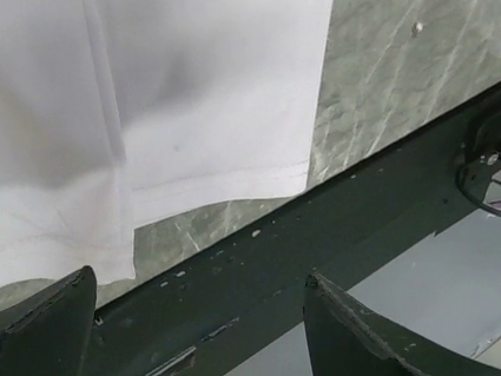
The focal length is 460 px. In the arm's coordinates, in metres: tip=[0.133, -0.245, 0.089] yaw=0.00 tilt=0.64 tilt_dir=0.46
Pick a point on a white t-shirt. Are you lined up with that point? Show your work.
White t-shirt: pixel (48, 99)
Where the gripper would land if lowered vertically: (102, 177)
Gap right in the image ≈ -0.016 m
Gap up in the image ≈ 0.039 m
Image right, in the arm's axes = (cos(yaw), sin(yaw)) = (cos(0.00), sin(0.00)) = (1.000, 0.000)
Image up, in the arm's axes = (-sin(yaw), cos(yaw)) = (0.000, 1.000)
Move = gap right × image right + gap up × image up = -0.016 × (1.000, 0.000) + 0.039 × (0.000, 1.000) = (-0.016, 0.039) m
Target = tip + move = (0.133, -0.245) + (-0.016, 0.039) = (0.117, -0.206) m
Distance to move = √((-0.016)² + 0.039²) = 0.042 m
Lined up (within 0.02 m)? 0.042 ≥ 0.02, so no
